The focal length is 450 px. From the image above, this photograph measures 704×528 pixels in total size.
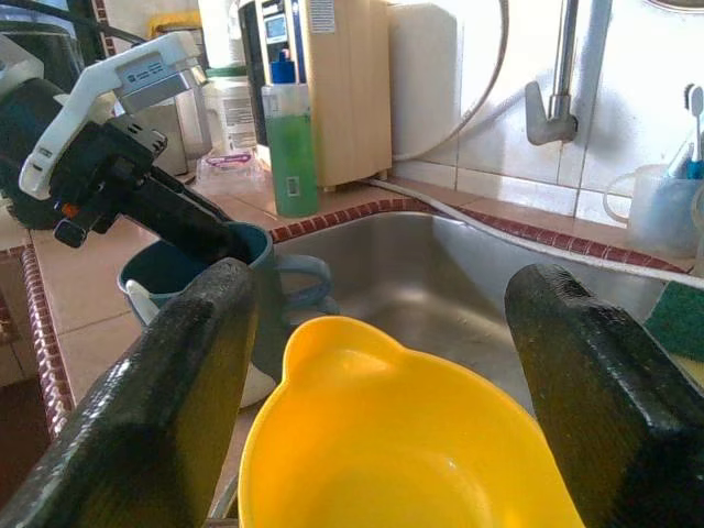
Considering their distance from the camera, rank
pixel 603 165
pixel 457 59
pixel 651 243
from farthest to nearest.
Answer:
pixel 457 59 → pixel 603 165 → pixel 651 243

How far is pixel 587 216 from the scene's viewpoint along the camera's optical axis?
535mm

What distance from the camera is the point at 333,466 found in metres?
0.172

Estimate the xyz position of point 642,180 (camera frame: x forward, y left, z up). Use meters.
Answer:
(0.430, -0.281, 0.076)

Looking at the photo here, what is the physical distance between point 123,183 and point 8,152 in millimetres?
58

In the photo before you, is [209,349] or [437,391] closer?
[209,349]

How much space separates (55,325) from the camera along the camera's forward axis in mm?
384

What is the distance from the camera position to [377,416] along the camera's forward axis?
0.598ft

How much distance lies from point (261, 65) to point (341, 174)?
0.226 meters

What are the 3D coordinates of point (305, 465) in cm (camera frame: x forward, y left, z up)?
(16.7, 1.8, -7.8)

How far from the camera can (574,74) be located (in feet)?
1.649

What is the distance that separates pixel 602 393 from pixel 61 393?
0.335 metres

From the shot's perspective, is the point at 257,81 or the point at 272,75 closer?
the point at 272,75

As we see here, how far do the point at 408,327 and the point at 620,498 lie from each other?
0.568m

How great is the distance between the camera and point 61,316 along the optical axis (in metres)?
0.398

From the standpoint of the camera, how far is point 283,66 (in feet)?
1.796

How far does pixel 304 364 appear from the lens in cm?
17.6

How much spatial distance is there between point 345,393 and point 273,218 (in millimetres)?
457

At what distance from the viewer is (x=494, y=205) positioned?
0.607 metres

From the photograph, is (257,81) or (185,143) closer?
(257,81)

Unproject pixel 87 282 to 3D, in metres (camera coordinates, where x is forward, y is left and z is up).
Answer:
(0.463, 0.280, -0.025)

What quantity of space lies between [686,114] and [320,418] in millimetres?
474

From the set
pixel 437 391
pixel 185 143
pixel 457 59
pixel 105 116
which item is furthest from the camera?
pixel 185 143
